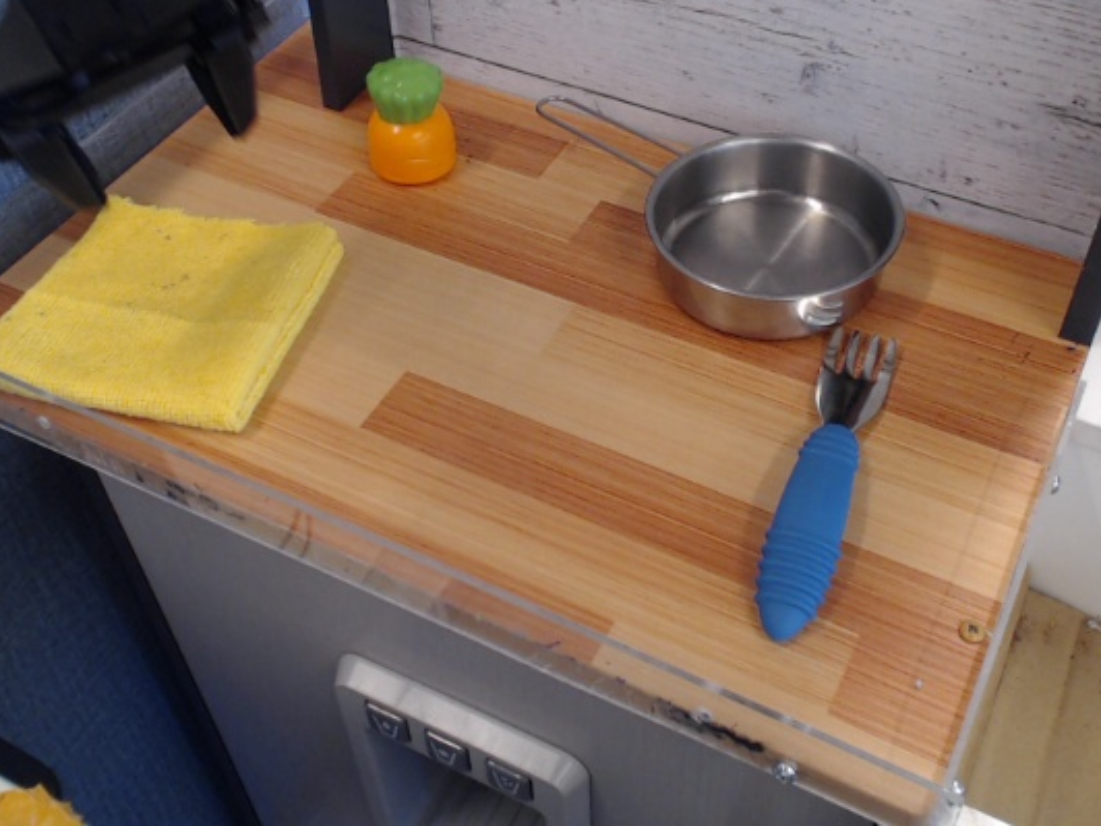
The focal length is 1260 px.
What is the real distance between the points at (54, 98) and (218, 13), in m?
0.057
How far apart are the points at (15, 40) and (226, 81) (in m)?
0.064
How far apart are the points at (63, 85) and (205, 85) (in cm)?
5.6
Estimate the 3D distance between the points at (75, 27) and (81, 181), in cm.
6.3
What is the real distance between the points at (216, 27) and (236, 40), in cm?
0.7
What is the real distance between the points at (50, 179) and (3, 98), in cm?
3.5
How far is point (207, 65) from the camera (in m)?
0.409
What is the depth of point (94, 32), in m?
0.371
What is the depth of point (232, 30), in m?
0.404
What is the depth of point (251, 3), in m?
0.413
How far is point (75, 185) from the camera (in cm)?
41.1
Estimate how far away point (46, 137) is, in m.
0.387
